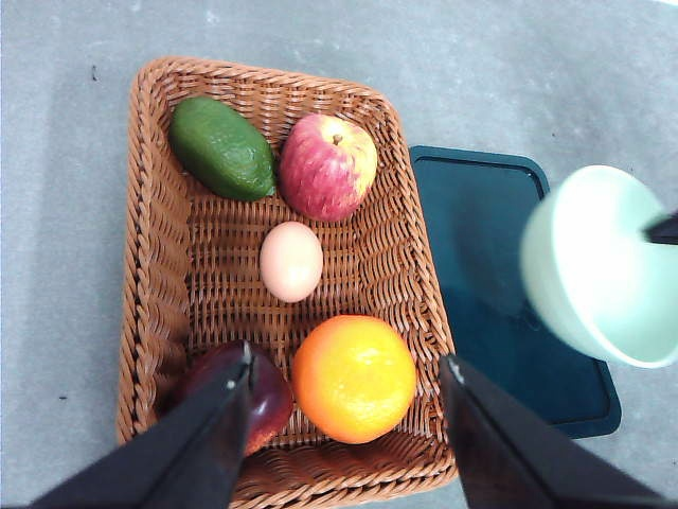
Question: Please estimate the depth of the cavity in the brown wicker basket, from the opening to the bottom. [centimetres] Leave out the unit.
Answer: 5.5

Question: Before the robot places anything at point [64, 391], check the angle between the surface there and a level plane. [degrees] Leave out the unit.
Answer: 0

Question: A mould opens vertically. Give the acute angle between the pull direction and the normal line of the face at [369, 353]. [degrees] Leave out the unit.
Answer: 10

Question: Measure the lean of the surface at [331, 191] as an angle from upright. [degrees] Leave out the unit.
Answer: 22

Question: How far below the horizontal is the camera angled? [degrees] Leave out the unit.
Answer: 59

